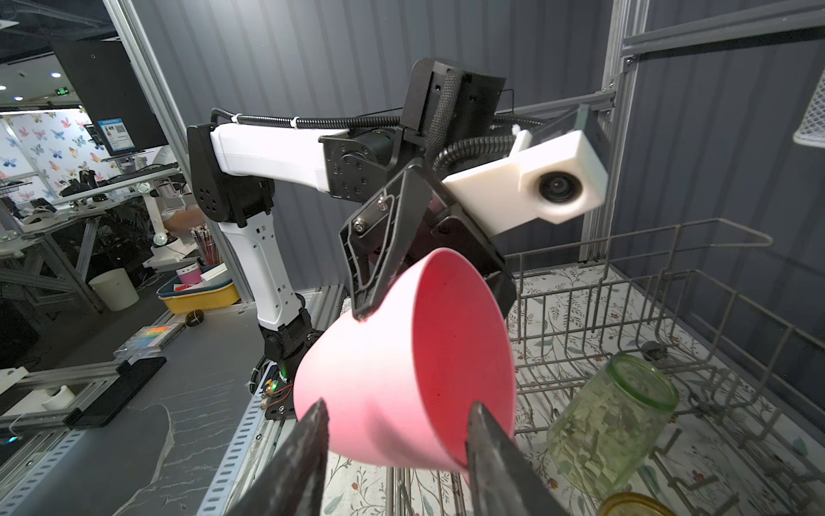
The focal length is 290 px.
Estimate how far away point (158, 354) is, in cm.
74.2
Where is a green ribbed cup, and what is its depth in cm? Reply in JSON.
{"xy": [612, 429], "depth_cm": 29.3}
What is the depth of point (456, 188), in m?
0.187
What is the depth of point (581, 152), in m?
0.129
